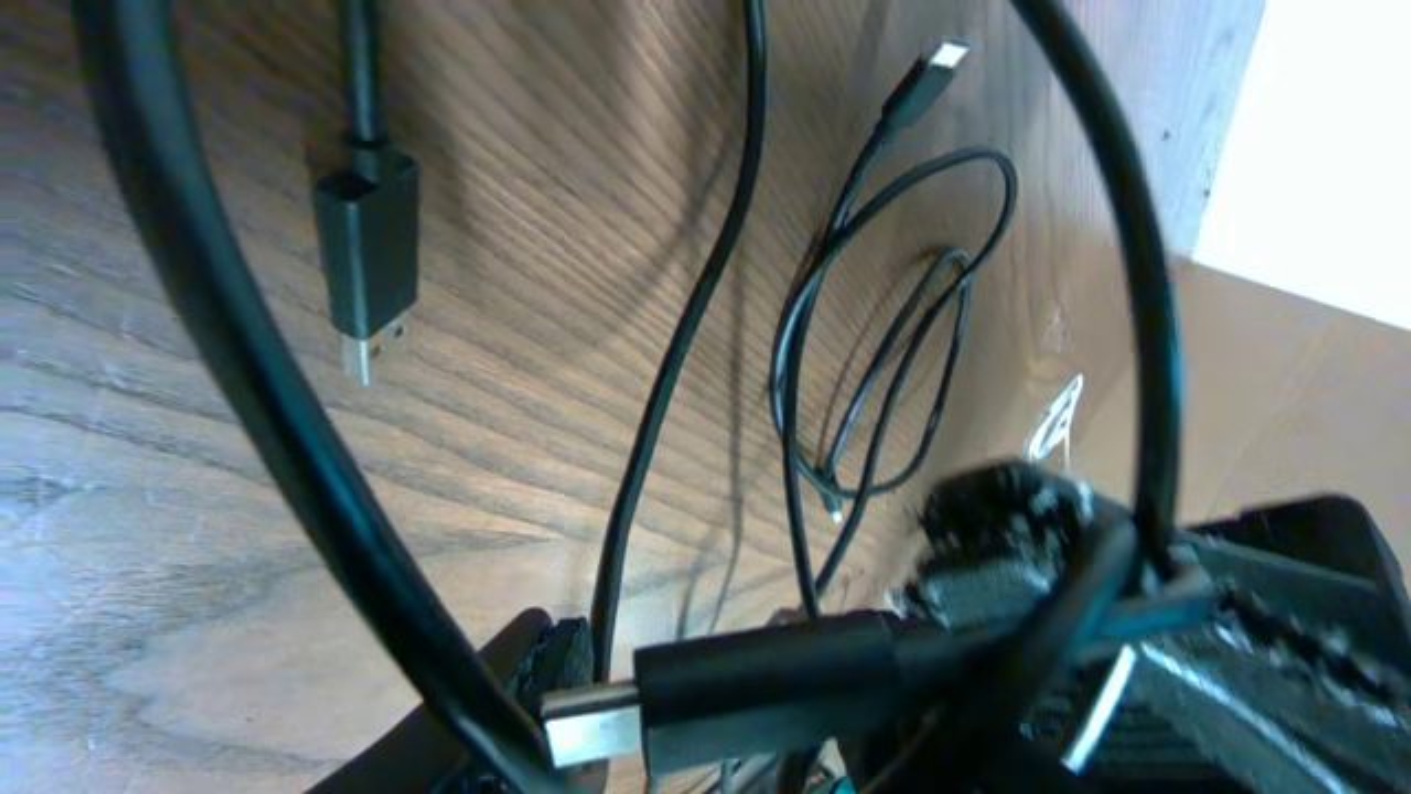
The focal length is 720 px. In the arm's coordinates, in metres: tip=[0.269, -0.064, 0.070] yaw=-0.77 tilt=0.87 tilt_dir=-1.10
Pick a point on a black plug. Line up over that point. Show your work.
Black plug: at (761, 671)
Going straight down, the gripper lands at: (382, 384)
Offset right in the image ≈ -0.004 m
Offset up in the image ≈ 0.014 m, ignoring height (the point only appears below the landing spot because of the viewpoint)
Image right, in the arm's axes = (cos(yaw), sin(yaw)) = (cos(-0.77), sin(-0.77)) = (0.718, -0.696)
Image up, in the arm's axes = (-sin(yaw), cos(yaw)) = (0.696, 0.718)
Move = offset right * image right + offset up * image up = -0.004 * (0.718, -0.696) + 0.014 * (0.696, 0.718) = (0.007, 0.013) m
New position = tip + move = (0.269, -0.064) + (0.007, 0.013) = (0.276, -0.051) m
Length of the move = sqrt(0.007^2 + 0.013^2) = 0.015 m
Lined up already (within 0.02 m)? 0.015 < 0.02, so yes
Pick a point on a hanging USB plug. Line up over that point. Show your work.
Hanging USB plug: at (369, 245)
Going straight down, the gripper lands at: (382, 384)
Offset right in the image ≈ 0.004 m
Offset up in the image ≈ 0.030 m
Image right, in the arm's axes = (cos(yaw), sin(yaw)) = (cos(-0.77), sin(-0.77)) = (0.718, -0.696)
Image up, in the arm's axes = (-sin(yaw), cos(yaw)) = (0.696, 0.718)
Move = offset right * image right + offset up * image up = 0.004 * (0.718, -0.696) + 0.030 * (0.696, 0.718) = (0.024, 0.019) m
New position = tip + move = (0.269, -0.064) + (0.024, 0.019) = (0.293, -0.045) m
Length of the move = sqrt(0.024^2 + 0.019^2) = 0.031 m
Lined up already (within 0.02 m)? 0.031 >= 0.02, so no
